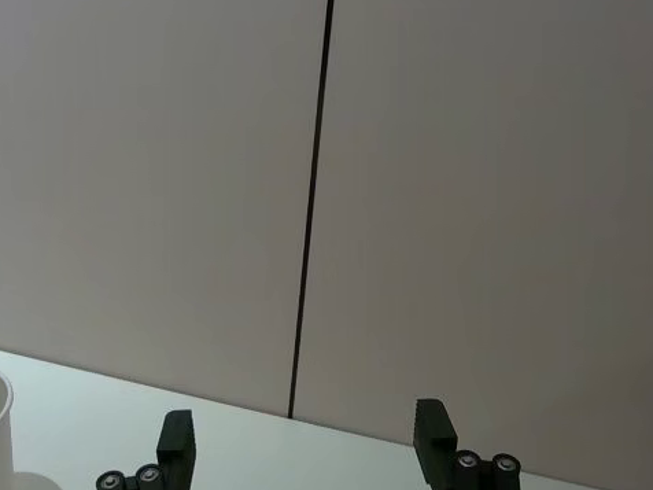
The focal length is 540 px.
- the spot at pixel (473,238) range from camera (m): 0.38
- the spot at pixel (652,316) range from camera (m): 0.38
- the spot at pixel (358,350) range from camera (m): 0.44
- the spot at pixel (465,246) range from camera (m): 0.39
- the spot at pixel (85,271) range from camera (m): 0.47
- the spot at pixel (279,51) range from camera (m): 0.36
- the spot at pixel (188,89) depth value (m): 0.39
